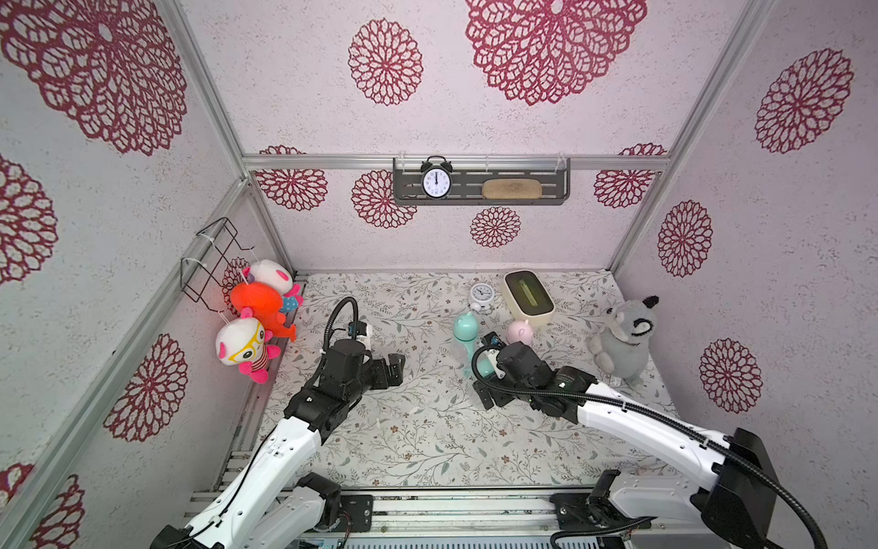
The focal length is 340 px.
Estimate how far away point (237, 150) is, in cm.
90.2
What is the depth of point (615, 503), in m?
0.628
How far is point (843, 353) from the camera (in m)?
0.571
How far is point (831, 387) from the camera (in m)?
0.590
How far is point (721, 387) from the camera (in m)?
0.816
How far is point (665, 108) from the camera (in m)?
0.857
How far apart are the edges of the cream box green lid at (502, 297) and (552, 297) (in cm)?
15.4
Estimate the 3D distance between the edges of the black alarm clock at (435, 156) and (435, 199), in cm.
11.8
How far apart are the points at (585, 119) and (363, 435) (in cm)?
99.4
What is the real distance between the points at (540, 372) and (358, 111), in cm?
76.0
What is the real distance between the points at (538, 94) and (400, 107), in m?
0.342
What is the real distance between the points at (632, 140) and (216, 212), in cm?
110.8
